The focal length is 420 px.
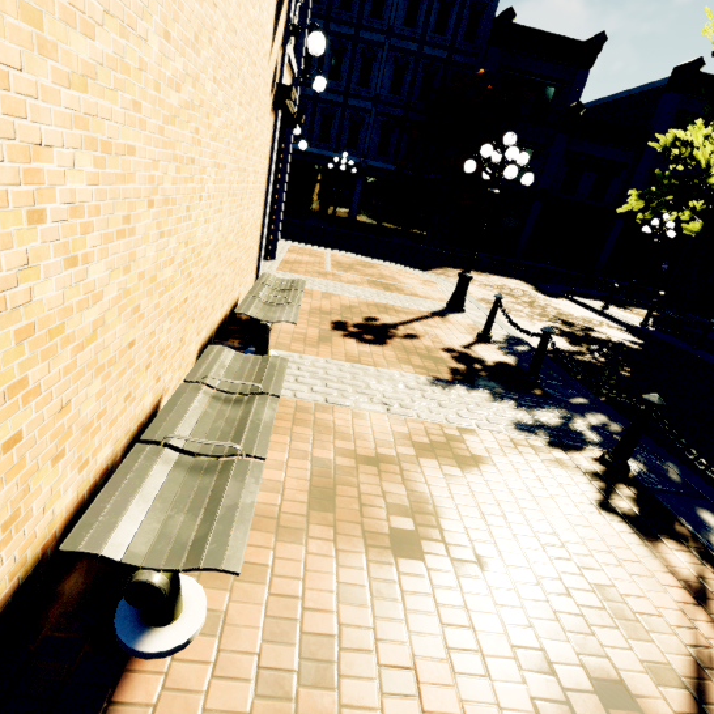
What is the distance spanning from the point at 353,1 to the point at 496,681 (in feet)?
91.7

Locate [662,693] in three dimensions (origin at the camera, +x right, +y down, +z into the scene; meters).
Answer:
(1.64, 1.82, 2.28)

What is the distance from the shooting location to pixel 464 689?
204 centimetres

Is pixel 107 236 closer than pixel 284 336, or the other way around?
pixel 107 236

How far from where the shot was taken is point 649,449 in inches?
201

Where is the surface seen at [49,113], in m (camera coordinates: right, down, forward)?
(-1.18, -0.93, 1.58)

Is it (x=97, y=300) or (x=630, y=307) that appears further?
(x=630, y=307)

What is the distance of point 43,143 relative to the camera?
61.9 inches

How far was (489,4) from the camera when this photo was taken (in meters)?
22.5

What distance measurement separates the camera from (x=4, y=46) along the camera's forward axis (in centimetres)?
132

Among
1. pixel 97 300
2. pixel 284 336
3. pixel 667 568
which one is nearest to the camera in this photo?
pixel 97 300

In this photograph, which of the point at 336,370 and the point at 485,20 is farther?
the point at 485,20

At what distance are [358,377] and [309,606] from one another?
10.5 feet

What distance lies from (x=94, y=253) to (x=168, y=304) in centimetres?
125

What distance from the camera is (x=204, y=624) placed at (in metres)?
2.02

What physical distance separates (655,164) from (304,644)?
104 feet

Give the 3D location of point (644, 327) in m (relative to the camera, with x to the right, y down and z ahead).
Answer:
(8.74, -0.86, 13.38)

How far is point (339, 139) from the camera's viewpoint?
2408cm

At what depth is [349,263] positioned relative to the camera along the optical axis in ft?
43.3

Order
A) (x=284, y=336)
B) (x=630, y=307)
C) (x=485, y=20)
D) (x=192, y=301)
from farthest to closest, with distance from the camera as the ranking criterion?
(x=485, y=20) → (x=630, y=307) → (x=284, y=336) → (x=192, y=301)

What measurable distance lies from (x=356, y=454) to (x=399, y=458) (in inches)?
15.9

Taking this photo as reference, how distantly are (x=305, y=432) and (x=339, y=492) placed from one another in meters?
0.82

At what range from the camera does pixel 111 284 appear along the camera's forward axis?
2.29 metres
